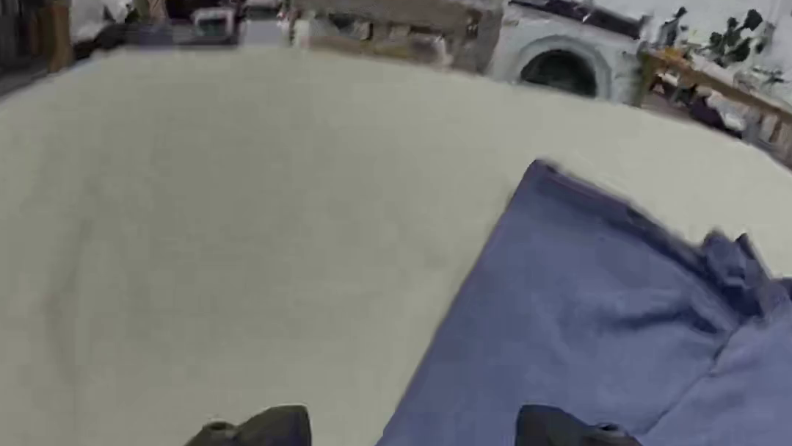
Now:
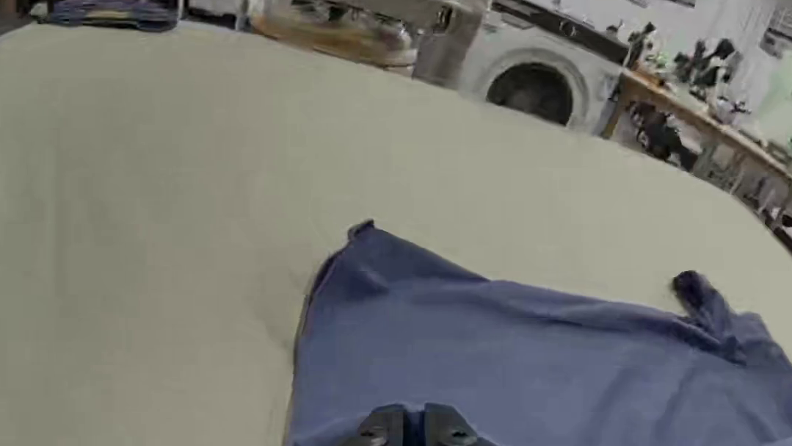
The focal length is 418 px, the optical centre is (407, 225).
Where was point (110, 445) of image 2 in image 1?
[227, 239]
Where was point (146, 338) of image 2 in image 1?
[252, 194]
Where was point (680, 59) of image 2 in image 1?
[715, 38]
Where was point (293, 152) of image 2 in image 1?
[344, 112]
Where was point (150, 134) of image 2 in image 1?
[240, 106]
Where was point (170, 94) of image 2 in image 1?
[249, 84]
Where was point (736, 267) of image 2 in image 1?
[743, 192]
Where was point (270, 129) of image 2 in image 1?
[327, 100]
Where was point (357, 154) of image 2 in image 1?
[393, 113]
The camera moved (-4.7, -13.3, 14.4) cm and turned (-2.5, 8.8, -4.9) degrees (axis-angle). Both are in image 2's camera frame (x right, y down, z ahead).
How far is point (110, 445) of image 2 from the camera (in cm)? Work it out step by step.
Same point in image 1: (227, 239)
Lens distortion: too large to triangulate
Depth by eye ≈ 16.4 cm
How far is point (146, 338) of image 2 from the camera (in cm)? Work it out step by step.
Same point in image 1: (252, 194)
Lens distortion: too large to triangulate
Depth by eye ≈ 22.1 cm
